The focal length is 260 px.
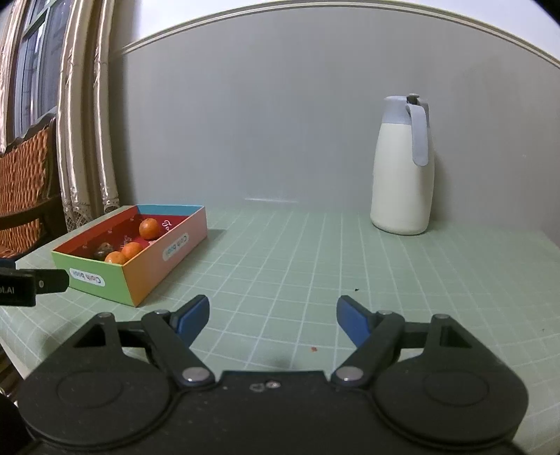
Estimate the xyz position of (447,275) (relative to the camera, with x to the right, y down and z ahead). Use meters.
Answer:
(0.253, 0.055, 0.316)

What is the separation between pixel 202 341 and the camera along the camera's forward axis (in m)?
0.232

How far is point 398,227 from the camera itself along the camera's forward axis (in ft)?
1.479

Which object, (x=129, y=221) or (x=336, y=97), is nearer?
(x=129, y=221)

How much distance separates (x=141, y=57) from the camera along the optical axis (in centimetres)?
59.0

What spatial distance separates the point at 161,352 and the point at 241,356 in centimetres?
16.8

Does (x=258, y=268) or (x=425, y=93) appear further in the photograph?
(x=425, y=93)

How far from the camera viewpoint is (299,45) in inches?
19.26

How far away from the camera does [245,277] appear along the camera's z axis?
1.134ft

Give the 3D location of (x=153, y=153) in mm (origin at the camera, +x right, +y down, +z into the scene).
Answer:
(-363, -254, 698)

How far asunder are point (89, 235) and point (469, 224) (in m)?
0.798

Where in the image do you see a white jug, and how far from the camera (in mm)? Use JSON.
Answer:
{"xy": [401, 182], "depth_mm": 422}

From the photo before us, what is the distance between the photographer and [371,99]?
0.498 meters

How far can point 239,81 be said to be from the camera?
22.05 inches

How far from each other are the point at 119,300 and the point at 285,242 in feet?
0.925

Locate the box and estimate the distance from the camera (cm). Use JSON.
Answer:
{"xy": [116, 280], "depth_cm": 25.8}

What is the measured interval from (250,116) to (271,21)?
0.866ft

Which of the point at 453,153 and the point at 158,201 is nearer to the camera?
the point at 453,153

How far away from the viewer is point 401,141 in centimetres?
39.8
